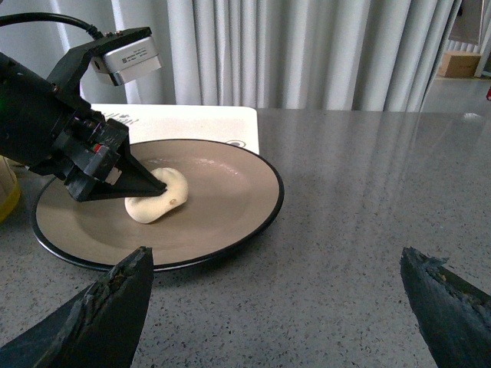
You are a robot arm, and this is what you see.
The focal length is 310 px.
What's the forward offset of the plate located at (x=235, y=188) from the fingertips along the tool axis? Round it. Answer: ~21 cm
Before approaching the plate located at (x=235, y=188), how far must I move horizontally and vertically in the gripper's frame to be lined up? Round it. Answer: 2 cm left and 10 cm down
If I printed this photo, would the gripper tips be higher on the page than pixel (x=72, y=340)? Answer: yes
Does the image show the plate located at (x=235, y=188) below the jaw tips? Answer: no
